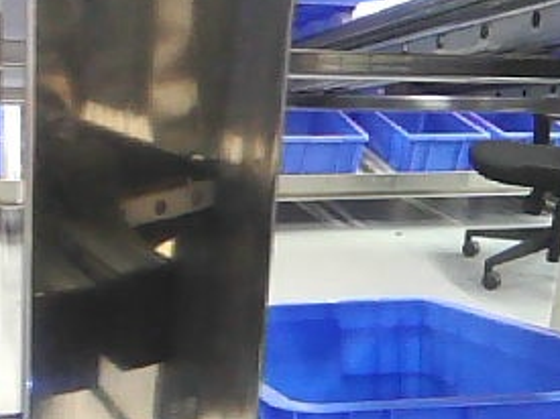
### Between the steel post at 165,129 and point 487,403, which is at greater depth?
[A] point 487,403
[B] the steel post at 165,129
[A]

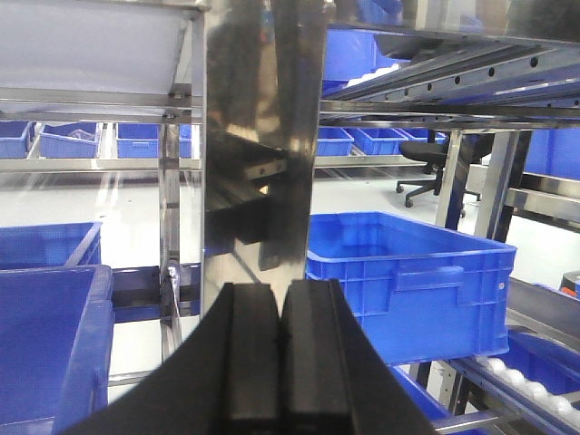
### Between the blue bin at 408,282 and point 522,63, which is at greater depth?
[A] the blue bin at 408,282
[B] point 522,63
[A]

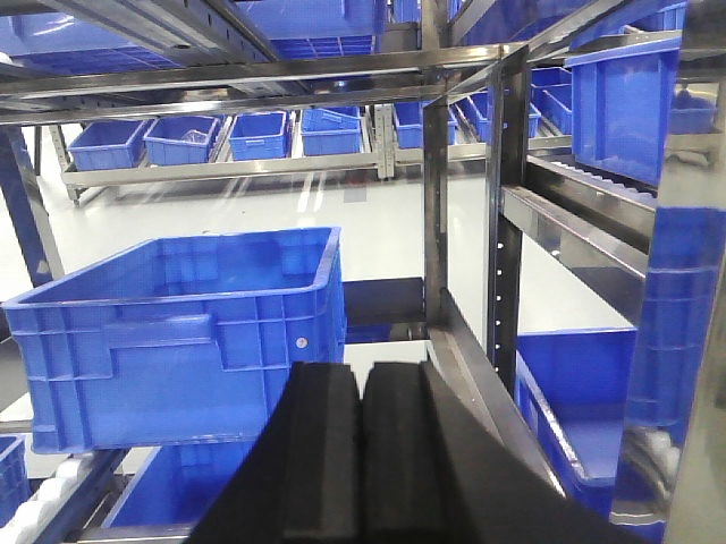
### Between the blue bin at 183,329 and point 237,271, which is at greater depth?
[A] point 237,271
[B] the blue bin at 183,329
[A]

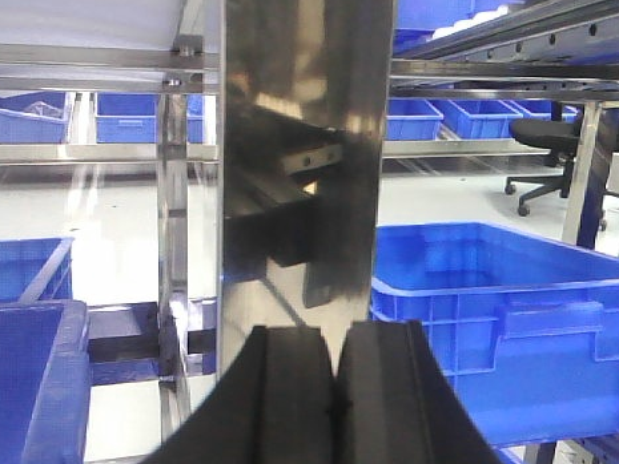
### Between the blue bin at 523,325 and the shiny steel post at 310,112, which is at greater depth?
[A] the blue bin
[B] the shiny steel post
[A]

